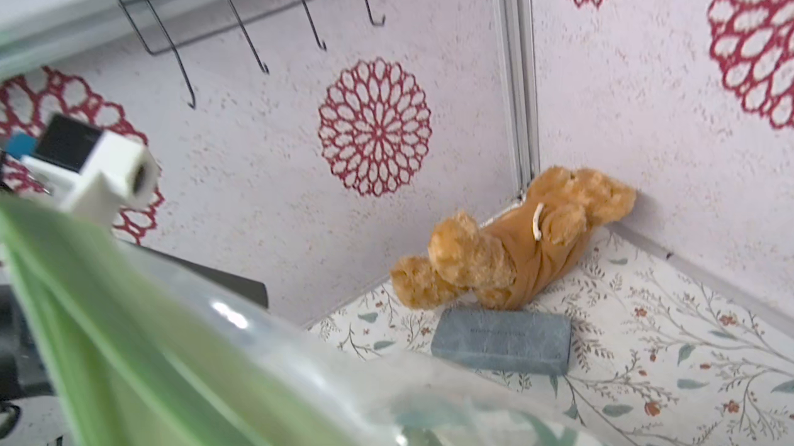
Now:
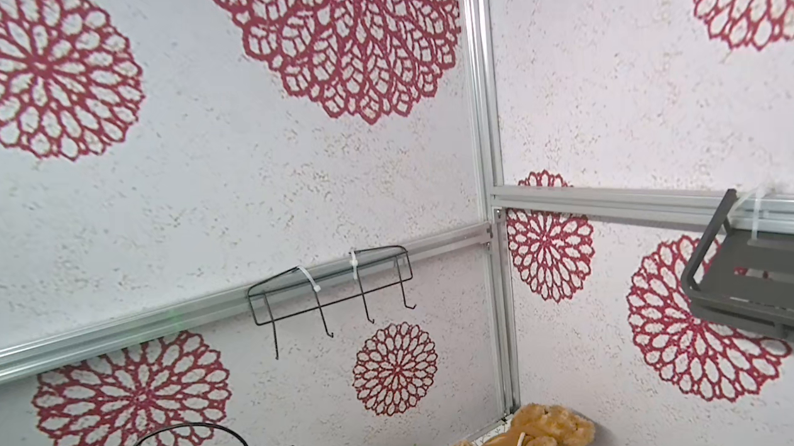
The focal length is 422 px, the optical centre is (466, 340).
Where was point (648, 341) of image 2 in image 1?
[734, 47]
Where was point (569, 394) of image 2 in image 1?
[603, 154]
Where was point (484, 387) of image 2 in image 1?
[495, 157]
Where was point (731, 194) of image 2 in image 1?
out of view
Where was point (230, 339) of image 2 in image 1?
[128, 85]
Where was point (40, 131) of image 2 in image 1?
out of view
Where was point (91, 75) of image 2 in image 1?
out of view
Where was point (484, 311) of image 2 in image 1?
[491, 41]
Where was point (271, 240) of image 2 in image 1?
out of view
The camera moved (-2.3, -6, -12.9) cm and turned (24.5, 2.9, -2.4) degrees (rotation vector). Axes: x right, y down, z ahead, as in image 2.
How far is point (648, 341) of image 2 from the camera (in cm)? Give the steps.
In image 1: (734, 47)
Lens distortion: small, but non-square pixels can throw off triangulation
Estimated depth ~ 62.2 cm
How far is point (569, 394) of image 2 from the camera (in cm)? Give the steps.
In image 1: (603, 154)
Lens distortion: small, but non-square pixels can throw off triangulation
Estimated depth ~ 80.9 cm
